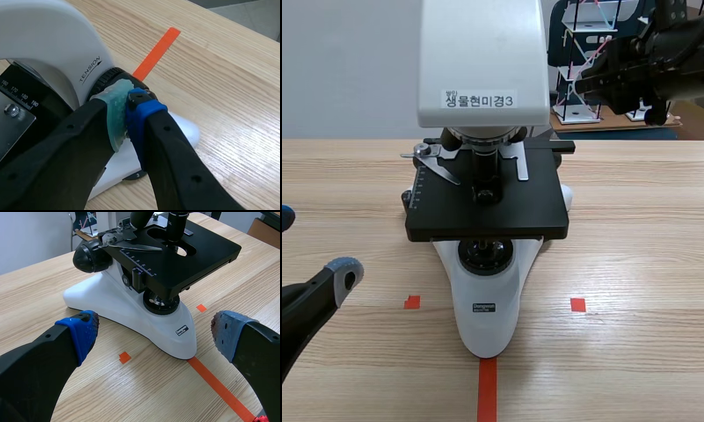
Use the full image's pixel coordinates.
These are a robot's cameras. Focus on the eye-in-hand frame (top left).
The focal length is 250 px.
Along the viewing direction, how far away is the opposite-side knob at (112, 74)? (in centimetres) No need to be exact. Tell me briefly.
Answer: Approximately 22 cm.
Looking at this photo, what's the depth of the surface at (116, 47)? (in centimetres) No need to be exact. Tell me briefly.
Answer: Roughly 41 cm.
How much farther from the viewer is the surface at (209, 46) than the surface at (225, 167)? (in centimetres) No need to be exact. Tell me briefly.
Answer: The surface at (209, 46) sits 7 cm further back.
